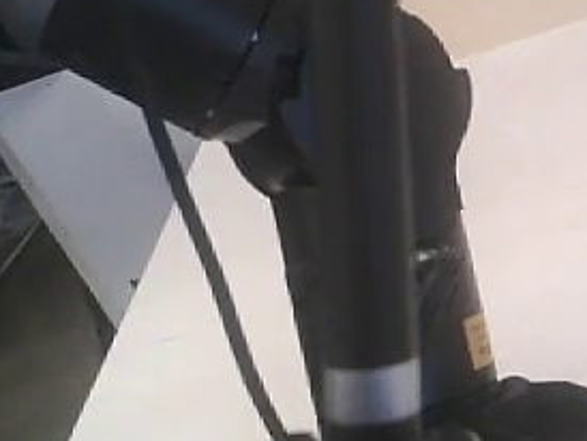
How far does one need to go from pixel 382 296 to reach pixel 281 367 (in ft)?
1.752

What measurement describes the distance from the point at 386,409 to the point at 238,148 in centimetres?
23.5

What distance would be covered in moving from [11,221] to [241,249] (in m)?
2.721

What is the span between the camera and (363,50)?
0.317 ft

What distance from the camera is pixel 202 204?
0.909 metres

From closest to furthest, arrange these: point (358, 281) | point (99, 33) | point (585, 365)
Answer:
1. point (358, 281)
2. point (99, 33)
3. point (585, 365)

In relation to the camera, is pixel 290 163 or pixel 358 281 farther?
pixel 290 163

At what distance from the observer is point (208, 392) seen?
635mm

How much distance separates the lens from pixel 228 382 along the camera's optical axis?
638 mm

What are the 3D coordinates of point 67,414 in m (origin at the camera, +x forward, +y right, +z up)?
(2.319, -0.487, -0.420)

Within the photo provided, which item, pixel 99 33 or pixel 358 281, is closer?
pixel 358 281

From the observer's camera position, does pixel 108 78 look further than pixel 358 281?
Yes

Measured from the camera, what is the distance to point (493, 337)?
1.887ft

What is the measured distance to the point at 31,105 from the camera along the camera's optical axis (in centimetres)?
163.4

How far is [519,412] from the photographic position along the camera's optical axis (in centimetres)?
30.1

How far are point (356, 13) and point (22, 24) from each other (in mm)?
219

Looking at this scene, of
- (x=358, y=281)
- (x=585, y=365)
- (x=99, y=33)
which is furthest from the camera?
(x=585, y=365)

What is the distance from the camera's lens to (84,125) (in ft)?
5.330

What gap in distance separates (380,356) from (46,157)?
64.05 inches

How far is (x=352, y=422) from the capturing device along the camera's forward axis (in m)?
0.101

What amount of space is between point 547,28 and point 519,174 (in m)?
0.301

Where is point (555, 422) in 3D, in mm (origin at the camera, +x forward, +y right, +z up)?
(291, 73, -57)

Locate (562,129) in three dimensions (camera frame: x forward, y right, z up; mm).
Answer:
(780, 201, 68)
